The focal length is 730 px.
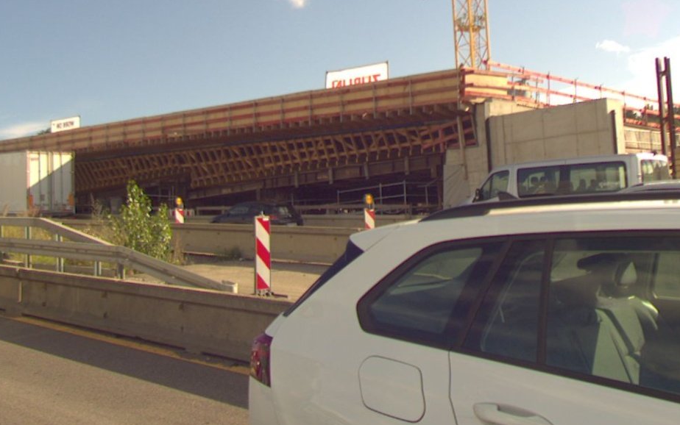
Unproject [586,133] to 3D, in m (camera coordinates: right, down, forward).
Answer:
(8.55, -2.67, 25.13)

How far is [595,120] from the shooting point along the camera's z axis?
81.8 feet

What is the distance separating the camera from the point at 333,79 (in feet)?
104

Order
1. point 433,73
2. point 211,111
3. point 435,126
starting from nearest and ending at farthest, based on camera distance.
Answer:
point 433,73, point 435,126, point 211,111

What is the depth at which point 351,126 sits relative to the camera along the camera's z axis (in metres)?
31.4

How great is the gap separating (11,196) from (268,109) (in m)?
14.7

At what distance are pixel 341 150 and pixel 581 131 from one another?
13846mm

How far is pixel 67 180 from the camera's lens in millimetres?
37870

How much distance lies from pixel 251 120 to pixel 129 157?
40.5ft

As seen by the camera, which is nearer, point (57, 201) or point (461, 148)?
point (461, 148)

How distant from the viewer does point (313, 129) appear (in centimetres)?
3305

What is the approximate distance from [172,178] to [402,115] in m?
18.7

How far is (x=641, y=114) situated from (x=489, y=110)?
12.3m

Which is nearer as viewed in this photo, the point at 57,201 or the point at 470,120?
the point at 470,120

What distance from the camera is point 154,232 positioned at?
1635cm

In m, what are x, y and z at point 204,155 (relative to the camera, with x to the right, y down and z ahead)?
(-7.70, -3.18, 41.98)

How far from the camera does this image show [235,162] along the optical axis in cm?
3896

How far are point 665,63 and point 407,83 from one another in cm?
972

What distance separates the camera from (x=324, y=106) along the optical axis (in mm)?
31560

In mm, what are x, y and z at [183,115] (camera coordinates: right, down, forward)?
(-8078, -4911, 38192)

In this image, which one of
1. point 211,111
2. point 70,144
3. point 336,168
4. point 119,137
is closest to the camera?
point 336,168

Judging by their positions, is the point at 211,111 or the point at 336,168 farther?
the point at 211,111

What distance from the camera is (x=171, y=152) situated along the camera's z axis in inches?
1623
